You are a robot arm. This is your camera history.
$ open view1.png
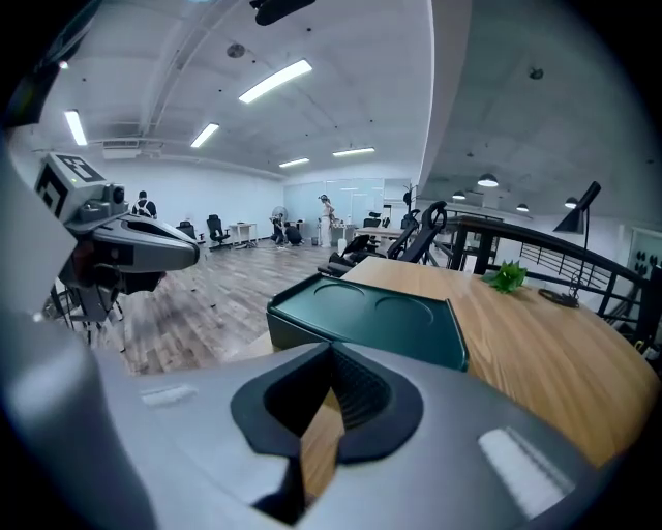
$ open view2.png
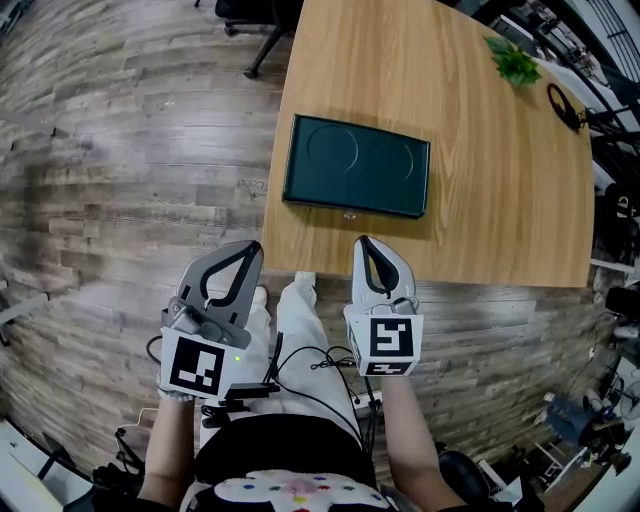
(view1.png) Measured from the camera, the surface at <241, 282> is 7.5 ft away.
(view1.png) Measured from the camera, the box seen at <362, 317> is 0.7 ft away.
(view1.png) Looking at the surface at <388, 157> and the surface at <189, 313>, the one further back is the surface at <388, 157>.
